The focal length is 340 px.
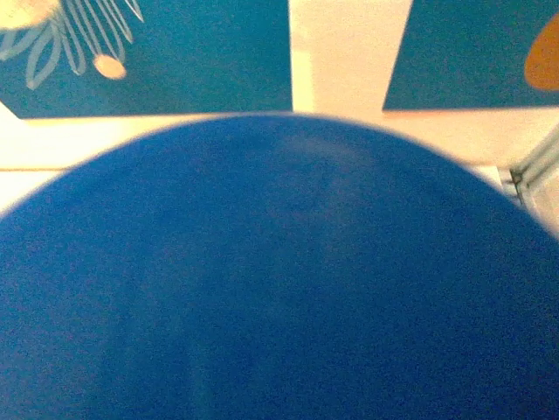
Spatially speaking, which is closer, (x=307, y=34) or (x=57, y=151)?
(x=307, y=34)

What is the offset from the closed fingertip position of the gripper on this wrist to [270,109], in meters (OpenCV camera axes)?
(-0.012, -0.175, 0.390)

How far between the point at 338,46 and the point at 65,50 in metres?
0.322

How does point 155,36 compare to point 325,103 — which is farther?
point 325,103

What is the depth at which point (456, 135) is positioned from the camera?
517 millimetres

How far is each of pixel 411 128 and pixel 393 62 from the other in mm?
131

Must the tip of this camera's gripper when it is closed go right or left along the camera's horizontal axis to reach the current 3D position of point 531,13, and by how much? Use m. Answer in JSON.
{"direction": "right", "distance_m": 0.258}

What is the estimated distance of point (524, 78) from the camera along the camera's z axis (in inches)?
16.47

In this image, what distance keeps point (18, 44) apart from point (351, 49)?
39.0 cm

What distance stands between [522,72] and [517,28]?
0.069 metres

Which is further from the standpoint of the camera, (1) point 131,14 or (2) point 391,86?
(2) point 391,86

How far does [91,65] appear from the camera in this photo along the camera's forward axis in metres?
0.423

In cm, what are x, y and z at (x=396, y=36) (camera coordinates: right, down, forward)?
(13.0, -19.1, 37.6)

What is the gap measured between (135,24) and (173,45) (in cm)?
4.3

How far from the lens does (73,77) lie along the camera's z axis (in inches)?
17.41

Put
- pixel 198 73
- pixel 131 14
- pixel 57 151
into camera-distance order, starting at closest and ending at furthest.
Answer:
pixel 131 14 < pixel 198 73 < pixel 57 151

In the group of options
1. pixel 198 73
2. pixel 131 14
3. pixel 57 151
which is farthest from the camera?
pixel 57 151

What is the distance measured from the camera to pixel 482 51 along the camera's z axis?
0.387 meters

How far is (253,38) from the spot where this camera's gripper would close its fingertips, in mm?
369

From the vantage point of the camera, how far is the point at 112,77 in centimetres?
44.0

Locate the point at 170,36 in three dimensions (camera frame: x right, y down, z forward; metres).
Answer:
(-0.121, -0.196, 0.385)

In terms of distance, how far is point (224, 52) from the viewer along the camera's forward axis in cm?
40.3

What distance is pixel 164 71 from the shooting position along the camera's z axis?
429 mm

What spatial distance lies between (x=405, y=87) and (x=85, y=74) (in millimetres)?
412

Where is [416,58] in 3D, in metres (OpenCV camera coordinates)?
(0.162, -0.178, 0.400)

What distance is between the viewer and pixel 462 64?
0.405m
